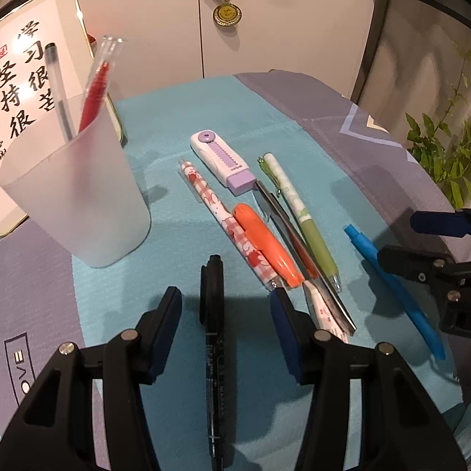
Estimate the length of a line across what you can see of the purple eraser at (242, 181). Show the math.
True span ≈ 2.2 cm
Endpoints: (229, 188), (254, 176)
Span in the image = √((254 − 229)² + (188 − 176)²) = 28 px
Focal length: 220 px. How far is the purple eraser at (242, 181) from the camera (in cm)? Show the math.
Depth = focal length × true span / span in the image = 220 × 2.2 / 28 = 17.3 cm
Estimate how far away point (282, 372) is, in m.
0.108
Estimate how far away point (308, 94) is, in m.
0.275
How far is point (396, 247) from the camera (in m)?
0.109
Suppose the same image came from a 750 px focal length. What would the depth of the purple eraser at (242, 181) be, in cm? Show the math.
Depth = focal length × true span / span in the image = 750 × 2.2 / 28 = 58.9 cm
